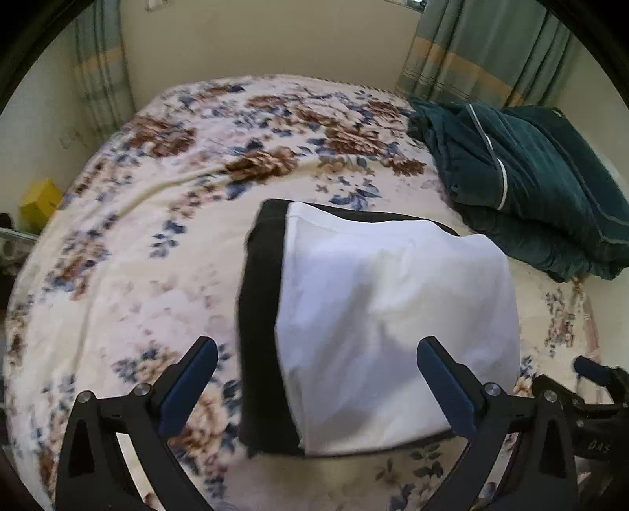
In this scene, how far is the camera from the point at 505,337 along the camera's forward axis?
0.166 m

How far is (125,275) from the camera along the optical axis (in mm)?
281

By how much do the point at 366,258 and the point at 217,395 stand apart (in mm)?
220

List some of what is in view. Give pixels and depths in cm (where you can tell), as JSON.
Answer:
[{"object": "yellow box", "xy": [39, 201]}, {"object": "floral bedspread", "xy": [138, 256], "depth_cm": 29.9}, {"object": "folded black garment", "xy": [260, 315], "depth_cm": 16.8}, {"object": "folded white garment", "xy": [393, 315], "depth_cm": 16.6}]

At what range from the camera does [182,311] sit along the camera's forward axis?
0.273 meters

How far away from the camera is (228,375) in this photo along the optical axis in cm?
24.7

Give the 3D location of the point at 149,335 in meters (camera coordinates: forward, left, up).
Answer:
(0.248, 0.217, -0.086)

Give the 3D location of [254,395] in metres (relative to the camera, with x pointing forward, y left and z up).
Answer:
(0.160, 0.048, -0.095)

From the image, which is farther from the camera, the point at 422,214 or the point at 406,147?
the point at 406,147

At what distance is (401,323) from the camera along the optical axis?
165 mm

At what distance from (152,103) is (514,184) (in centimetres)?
109.6

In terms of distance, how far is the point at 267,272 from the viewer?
0.585 feet

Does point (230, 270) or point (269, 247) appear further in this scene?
point (230, 270)

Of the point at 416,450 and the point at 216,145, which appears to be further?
the point at 216,145

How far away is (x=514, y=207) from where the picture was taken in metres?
0.372

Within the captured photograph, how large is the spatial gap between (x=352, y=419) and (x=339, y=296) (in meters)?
0.088

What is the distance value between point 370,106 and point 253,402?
0.813m

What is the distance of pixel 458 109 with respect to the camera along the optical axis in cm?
47.7
